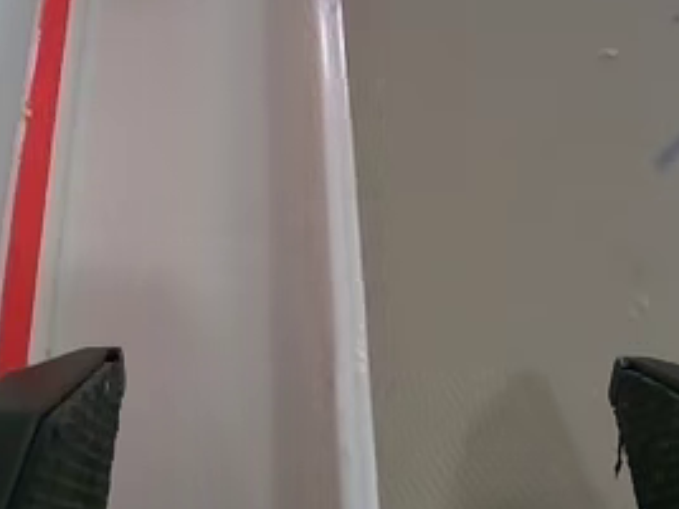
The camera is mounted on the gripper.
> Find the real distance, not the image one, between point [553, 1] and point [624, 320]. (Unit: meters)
0.06 m or so.
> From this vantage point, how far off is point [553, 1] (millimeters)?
Somewhere near 162 mm.
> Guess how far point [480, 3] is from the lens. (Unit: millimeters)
Looks like 161 mm.
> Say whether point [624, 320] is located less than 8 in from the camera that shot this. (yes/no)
Yes
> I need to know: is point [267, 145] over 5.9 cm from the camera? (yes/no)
Yes
